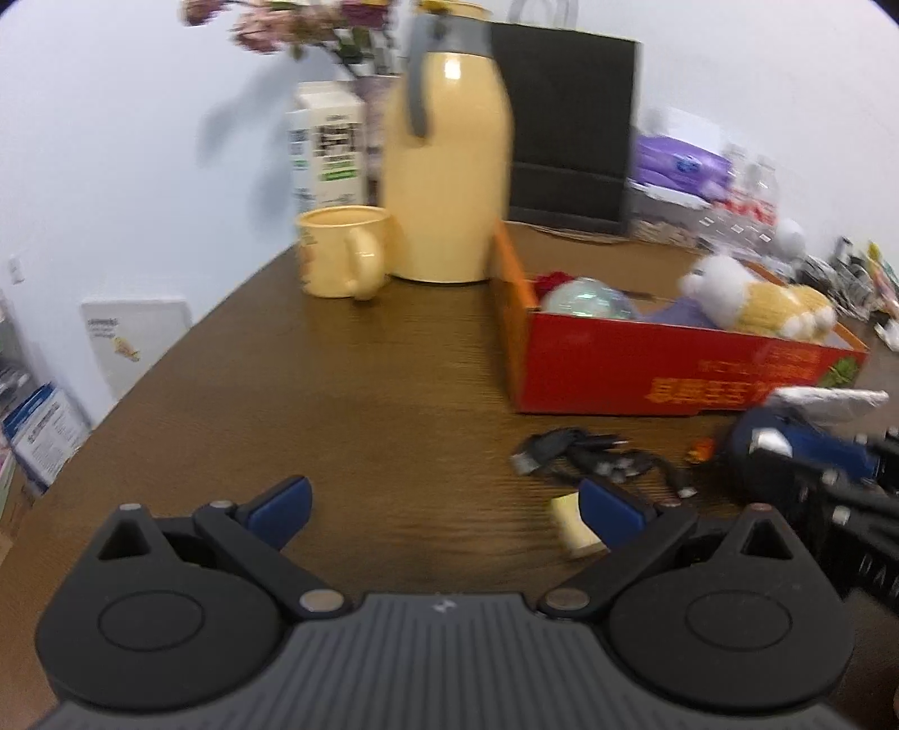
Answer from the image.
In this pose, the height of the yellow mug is 7.6 cm.
